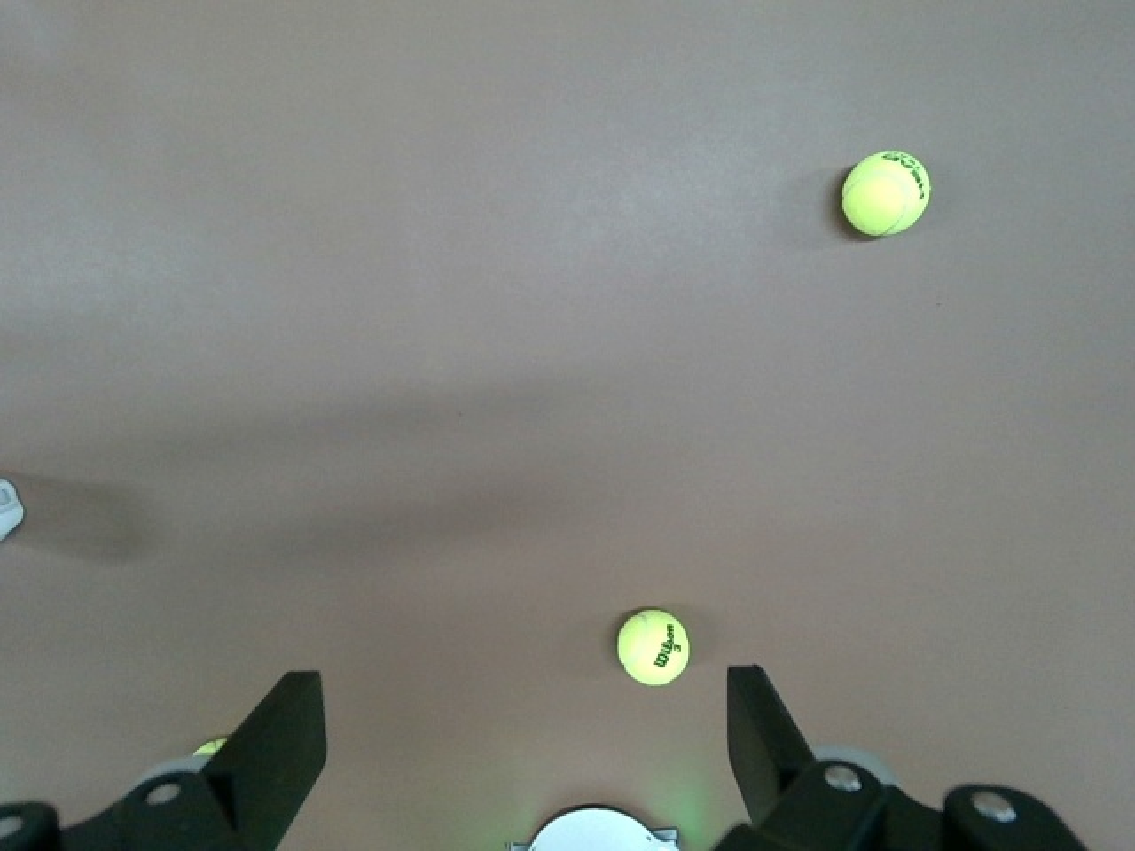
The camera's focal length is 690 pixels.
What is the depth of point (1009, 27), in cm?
56.8
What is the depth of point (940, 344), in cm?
62.6
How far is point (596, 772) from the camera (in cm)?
72.9
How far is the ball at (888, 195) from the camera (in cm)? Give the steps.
Actual span ≈ 6.5 cm
Endpoints: (857, 165), (914, 221)
Apparent span = √((914 - 857)² + (221 - 165)²) = 80 px
Depth = focal length × actual span / apparent span = 690 × 6.5 / 80 = 56.1 cm
